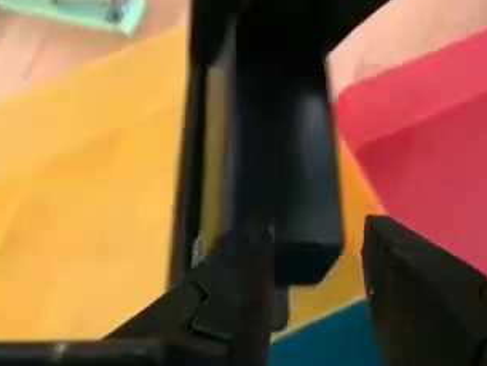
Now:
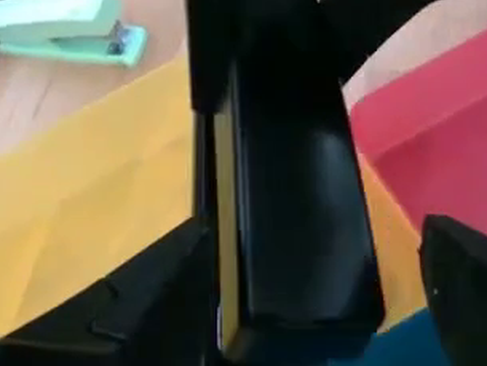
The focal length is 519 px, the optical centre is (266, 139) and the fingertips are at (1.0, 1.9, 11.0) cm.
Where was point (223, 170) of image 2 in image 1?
[214, 124]
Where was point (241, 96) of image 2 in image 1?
[238, 54]
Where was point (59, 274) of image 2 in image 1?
[36, 231]
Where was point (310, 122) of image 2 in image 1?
[297, 81]
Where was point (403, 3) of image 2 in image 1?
out of view
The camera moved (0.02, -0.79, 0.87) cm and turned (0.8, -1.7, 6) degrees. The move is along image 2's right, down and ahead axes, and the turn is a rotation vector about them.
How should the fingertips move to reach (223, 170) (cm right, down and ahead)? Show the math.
Match in image 1: (214, 124)
Lens distortion: small
With the camera's turn undone = (214, 124) rotated by (-0.8, 1.7, -6) degrees = (229, 136)
Shift in y = 136 - 170 = -34 px
Pixels from centre = 136 - 139 = -3 px
Depth = (focal length * move down - pixels from centre * move ahead) / shift = (519 * (-0.79) - (-3) * 0.87) / (-34) = (-410.01 - (-2.61)) / (-34) = -407.4 / (-34) = 12.0 cm
Right of the camera = (x - centre x) * depth / focal length = (223 - 266) * 12.0 / 519 = -1.0 cm
Down from the camera = (y - centre y) * depth / focal length = (170 - 139) * 12.0 / 519 = 0.7 cm
Offset = (right, down, depth) - fingertips = (-1.0, 0.7, 12.0) - (1.0, 1.9, 11.0) = (-2.0, -1.2, 1.0) cm
Is that point where the fingertips would close? maybe
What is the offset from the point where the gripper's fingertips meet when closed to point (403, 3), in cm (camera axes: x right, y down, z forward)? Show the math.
Match in image 1: out of view, so can't triangulate
Estimated depth ~ 13.8 cm
Right of the camera = (x - centre x) * depth / focal length = (403 - 266) * 13.8 / 519 = 3.6 cm
Down from the camera = (y - centre y) * depth / focal length = (3 - 139) * 13.8 / 519 = -3.6 cm
Offset = (right, down, depth) - fingertips = (3.6, -3.6, 13.8) - (1.0, 1.9, 11.0) = (2.6, -5.5, 2.8) cm
Is that point where the fingertips would close? no
